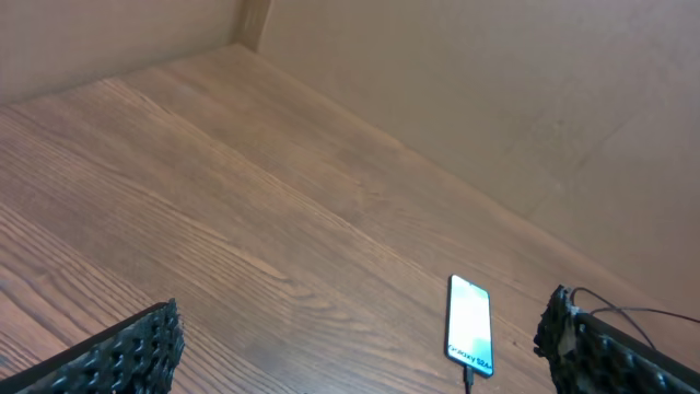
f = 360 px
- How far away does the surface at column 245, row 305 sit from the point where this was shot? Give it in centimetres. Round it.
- 43 centimeters.
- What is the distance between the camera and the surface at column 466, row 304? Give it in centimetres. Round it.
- 58 centimeters.
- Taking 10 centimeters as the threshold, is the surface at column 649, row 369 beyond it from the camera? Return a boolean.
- False
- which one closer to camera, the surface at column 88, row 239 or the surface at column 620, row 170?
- The surface at column 88, row 239.
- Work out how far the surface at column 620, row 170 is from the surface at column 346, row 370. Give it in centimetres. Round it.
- 75 centimeters.
